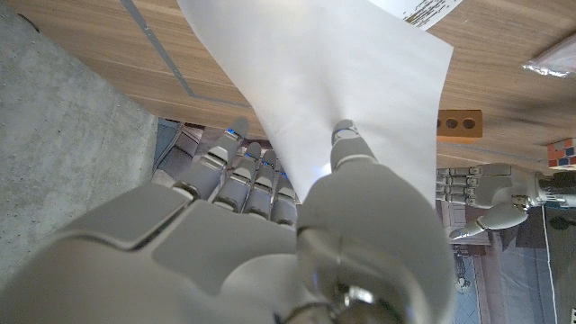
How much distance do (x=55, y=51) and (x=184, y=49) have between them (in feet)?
0.962

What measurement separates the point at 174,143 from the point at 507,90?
888 mm

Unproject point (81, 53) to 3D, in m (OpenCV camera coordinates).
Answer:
(-0.445, -0.227, 0.426)

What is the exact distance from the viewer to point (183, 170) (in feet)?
2.386

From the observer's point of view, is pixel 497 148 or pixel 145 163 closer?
pixel 497 148

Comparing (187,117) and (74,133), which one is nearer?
(74,133)

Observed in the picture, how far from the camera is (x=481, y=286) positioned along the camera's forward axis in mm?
783

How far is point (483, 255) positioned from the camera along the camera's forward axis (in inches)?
31.81

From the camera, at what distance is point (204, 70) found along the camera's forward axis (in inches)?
16.27

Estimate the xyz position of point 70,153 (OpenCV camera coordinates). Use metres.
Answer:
(-0.509, -0.033, 0.464)

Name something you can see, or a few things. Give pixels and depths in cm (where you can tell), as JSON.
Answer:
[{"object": "sheet", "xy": [314, 73]}, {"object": "block", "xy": [457, 121], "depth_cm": 39.3}]

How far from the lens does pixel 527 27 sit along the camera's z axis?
8.73 inches

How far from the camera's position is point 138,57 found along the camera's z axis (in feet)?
1.320

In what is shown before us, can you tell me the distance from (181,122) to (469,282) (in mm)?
1259

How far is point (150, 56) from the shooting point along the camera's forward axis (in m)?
0.392

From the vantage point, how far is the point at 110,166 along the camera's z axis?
0.590 meters

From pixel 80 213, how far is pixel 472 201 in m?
0.933
